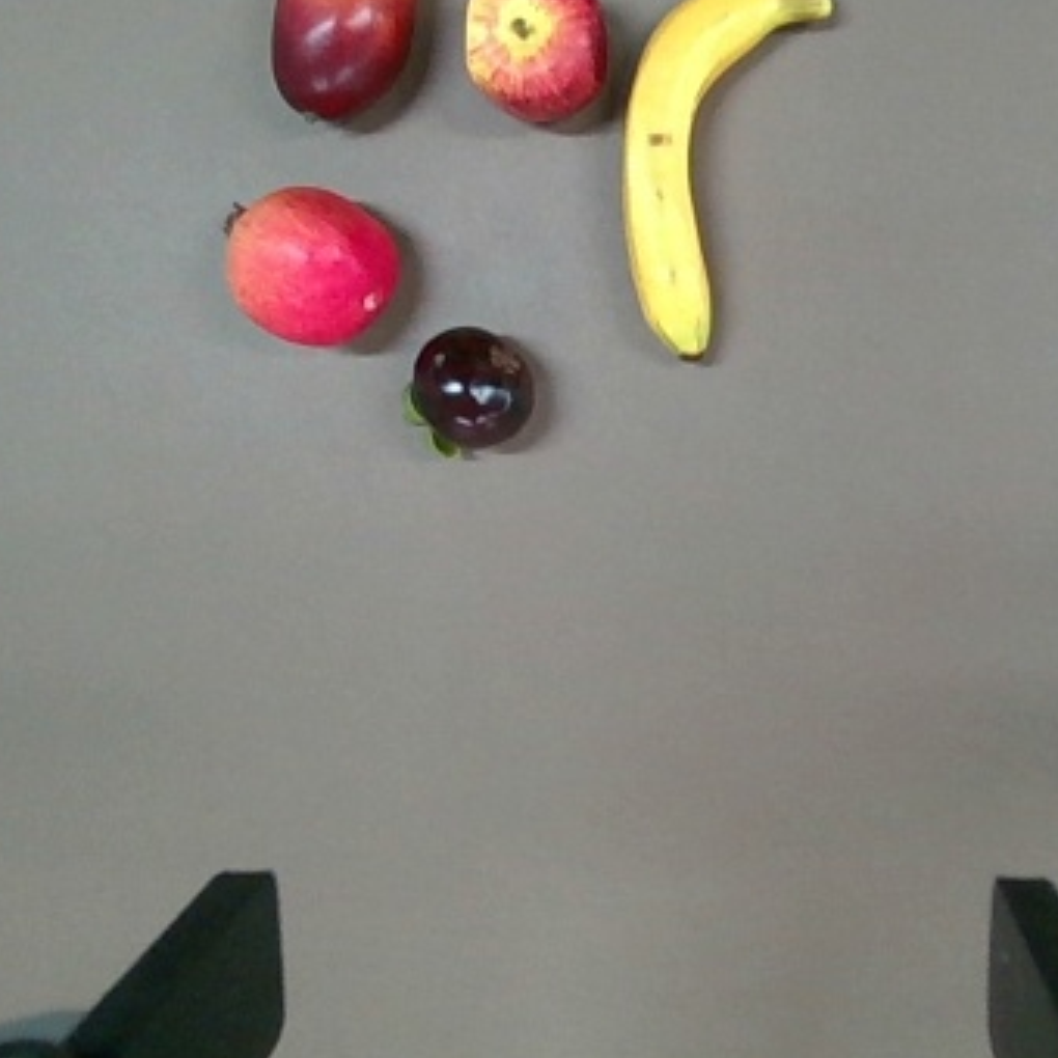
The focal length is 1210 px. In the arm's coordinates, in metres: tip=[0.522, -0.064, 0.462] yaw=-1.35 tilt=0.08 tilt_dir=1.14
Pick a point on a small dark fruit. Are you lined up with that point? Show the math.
Small dark fruit: at (474, 378)
Where the gripper would land: (749, 566)
Gap right in the image ≈ -0.130 m
Gap up in the image ≈ 0.098 m
Image right, in the arm's axes = (cos(yaw), sin(yaw)) = (cos(-1.35), sin(-1.35)) = (0.219, -0.976)
Image up, in the arm's axes = (-sin(yaw), cos(yaw)) = (0.976, 0.219)
Move = gap right * image right + gap up * image up = -0.130 * (0.219, -0.976) + 0.098 * (0.976, 0.219) = (0.067, 0.148) m
Goal = tip + move = (0.522, -0.064) + (0.067, 0.148) = (0.589, 0.084) m
Distance to move = sqrt(0.067^2 + 0.148^2) = 0.162 m
Lined up (within 0.02 m)? 0.162 >= 0.02, so no
